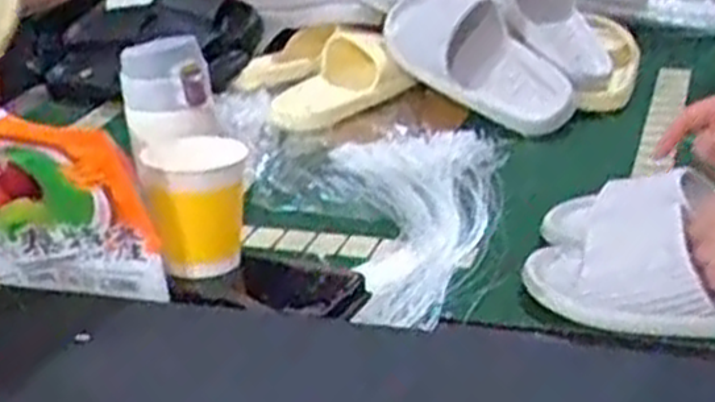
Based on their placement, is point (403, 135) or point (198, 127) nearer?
point (198, 127)

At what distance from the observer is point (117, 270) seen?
27.82 inches

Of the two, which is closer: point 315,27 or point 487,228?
point 487,228

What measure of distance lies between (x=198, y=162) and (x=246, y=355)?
0.593ft

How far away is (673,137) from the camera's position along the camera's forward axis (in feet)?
3.506

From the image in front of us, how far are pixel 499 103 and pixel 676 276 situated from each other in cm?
51.9

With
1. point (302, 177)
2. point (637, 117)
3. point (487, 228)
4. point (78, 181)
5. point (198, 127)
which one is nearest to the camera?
point (78, 181)

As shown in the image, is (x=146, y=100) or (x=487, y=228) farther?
(x=487, y=228)

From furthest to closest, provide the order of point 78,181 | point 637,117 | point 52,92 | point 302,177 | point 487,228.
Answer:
point 52,92
point 637,117
point 302,177
point 487,228
point 78,181

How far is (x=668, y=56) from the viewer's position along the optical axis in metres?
1.648

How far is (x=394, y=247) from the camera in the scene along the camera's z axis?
0.965m

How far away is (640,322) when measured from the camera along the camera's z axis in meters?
0.772

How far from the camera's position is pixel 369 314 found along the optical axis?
843 millimetres

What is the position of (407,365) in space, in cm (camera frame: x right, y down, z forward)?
(2.9, 9.5, 59.7)

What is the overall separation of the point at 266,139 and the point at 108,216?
0.505 meters

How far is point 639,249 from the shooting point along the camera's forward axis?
0.814 metres

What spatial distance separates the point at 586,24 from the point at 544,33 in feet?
0.270

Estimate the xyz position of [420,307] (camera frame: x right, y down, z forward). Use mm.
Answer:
(51, 87, 843)

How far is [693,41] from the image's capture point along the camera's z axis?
1.585m

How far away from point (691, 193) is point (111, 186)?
0.491m

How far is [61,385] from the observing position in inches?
23.75

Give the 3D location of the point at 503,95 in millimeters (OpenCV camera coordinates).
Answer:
(180, -130, 1270)

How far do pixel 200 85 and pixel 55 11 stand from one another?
136.9cm
